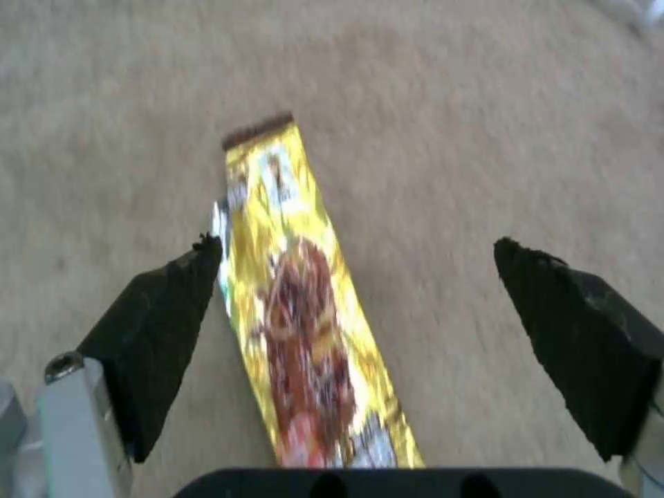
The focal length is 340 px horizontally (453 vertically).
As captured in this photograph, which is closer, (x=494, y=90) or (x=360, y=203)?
(x=360, y=203)

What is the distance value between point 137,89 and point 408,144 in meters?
0.197

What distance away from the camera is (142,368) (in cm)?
7.6

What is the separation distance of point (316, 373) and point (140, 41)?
209 millimetres

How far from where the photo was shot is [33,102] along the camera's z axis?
0.197 m

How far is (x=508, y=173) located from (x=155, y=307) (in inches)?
11.69

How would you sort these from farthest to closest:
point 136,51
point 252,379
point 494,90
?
point 494,90, point 136,51, point 252,379

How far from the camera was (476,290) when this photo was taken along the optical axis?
24.2 cm

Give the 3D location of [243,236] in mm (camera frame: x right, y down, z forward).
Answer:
(-51, -6, 193)

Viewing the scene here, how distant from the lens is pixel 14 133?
18.8cm

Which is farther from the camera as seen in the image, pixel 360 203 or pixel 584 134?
pixel 584 134

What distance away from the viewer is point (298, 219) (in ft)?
0.662

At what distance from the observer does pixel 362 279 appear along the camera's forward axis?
219mm

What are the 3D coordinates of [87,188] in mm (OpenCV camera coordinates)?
(-139, -26, 189)

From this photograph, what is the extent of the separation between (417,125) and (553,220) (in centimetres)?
13.5

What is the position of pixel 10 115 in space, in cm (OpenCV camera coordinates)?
(-18.3, -5.7, 19.1)

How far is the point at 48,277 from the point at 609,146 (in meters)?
0.487

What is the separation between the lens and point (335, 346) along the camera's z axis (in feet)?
0.601

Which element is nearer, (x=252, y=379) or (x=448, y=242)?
(x=252, y=379)

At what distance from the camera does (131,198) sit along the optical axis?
0.194m

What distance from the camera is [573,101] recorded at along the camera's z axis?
36.7 cm

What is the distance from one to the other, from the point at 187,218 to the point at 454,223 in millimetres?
189

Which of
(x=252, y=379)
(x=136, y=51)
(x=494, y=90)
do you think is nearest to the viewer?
(x=252, y=379)
